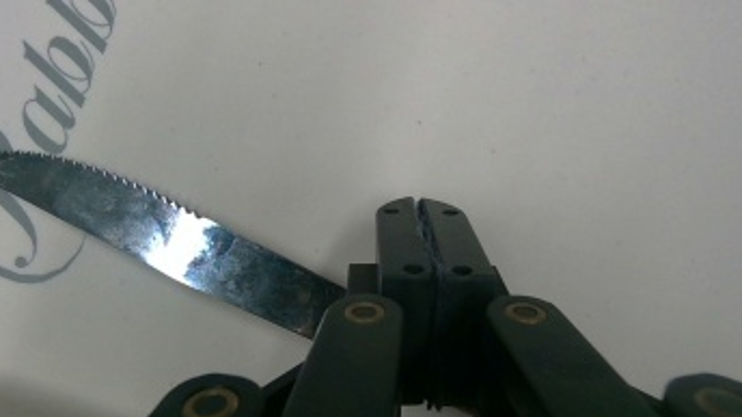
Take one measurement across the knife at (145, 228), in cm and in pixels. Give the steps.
Real size: about 1.5 cm
Endpoints: (133, 253), (162, 195)
Apparent size = sqrt((162 - 133)^2 + (253 - 195)^2) = 65 px
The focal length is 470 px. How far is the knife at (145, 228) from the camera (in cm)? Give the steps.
Depth = focal length * real size / apparent size = 470 * 1.5 / 65 = 10.8 cm
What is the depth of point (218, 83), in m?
0.109
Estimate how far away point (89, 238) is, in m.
0.107
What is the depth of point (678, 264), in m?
0.114
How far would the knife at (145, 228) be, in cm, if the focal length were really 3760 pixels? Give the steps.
Depth = focal length * real size / apparent size = 3760 * 1.5 / 65 = 86.8 cm
